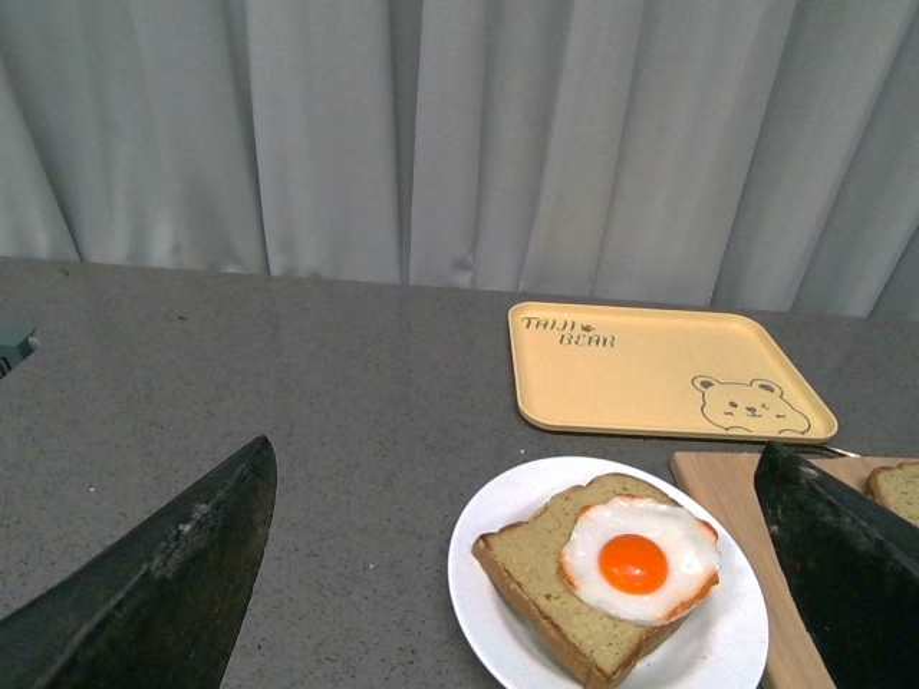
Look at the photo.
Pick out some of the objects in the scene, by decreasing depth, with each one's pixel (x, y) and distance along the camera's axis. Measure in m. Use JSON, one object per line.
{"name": "yellow tray", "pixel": [577, 368], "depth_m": 0.617}
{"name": "bread slice", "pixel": [896, 488], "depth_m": 0.475}
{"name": "fried egg", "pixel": [642, 561], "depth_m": 0.343}
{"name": "white plate", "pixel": [724, 642], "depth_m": 0.338}
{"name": "bread slice", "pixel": [599, 649], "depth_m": 0.314}

